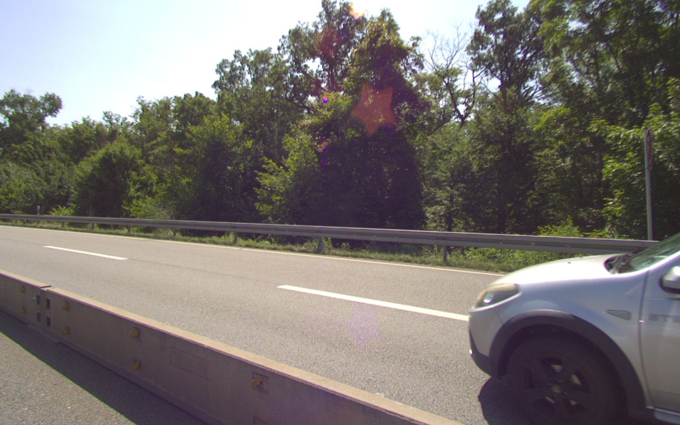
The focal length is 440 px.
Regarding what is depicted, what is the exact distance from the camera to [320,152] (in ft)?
64.5

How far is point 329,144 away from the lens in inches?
710

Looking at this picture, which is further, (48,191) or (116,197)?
(48,191)

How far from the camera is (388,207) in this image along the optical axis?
18793 millimetres

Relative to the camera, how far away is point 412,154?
1890 centimetres

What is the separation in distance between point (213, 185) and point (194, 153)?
7.10ft

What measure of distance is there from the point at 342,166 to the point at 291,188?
246 centimetres

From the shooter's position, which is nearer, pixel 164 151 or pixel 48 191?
pixel 164 151

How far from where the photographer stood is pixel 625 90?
18.2 meters

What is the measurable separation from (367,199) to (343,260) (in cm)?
784

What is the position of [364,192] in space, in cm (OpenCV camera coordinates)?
(102, -82, 1880)

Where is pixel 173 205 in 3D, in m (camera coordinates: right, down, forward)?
(-9.75, -0.41, 25.00)

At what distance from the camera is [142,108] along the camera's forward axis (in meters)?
48.9

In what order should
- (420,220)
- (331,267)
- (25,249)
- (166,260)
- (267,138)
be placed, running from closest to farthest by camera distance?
(331,267) < (166,260) < (25,249) < (420,220) < (267,138)

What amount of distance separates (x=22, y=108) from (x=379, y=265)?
70875 millimetres

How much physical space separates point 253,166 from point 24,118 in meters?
54.2

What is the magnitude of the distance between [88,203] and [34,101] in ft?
148

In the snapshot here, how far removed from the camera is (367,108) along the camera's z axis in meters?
19.6

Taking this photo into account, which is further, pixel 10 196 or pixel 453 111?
pixel 10 196

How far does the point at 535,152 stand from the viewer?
2295cm

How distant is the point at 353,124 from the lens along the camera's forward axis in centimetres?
1861

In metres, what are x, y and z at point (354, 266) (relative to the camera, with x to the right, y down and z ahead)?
(0.33, 1.22, 10.22)

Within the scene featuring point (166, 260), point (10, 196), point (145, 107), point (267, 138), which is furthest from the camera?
point (145, 107)
